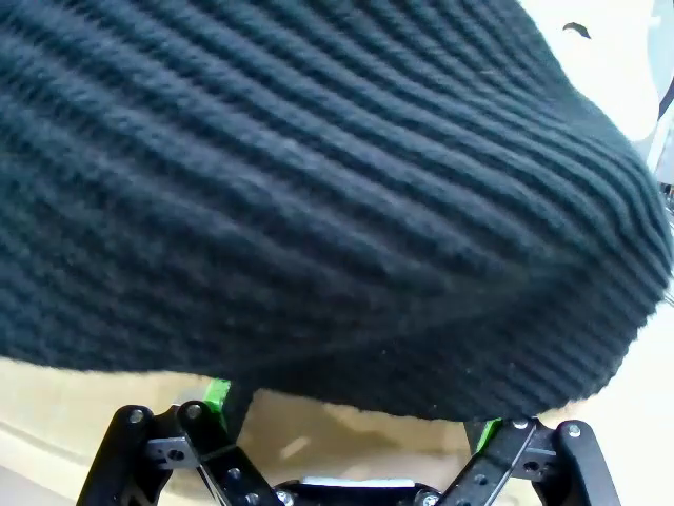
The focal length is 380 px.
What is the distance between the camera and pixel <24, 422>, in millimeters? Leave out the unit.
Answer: 200
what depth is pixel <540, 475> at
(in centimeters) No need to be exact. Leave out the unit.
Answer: 10
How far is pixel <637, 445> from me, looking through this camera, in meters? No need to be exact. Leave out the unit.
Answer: 0.22
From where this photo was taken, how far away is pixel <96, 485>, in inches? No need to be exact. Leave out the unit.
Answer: 3
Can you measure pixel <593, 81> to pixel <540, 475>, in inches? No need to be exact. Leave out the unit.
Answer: 22
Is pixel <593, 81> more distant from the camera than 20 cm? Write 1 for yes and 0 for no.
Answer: 1
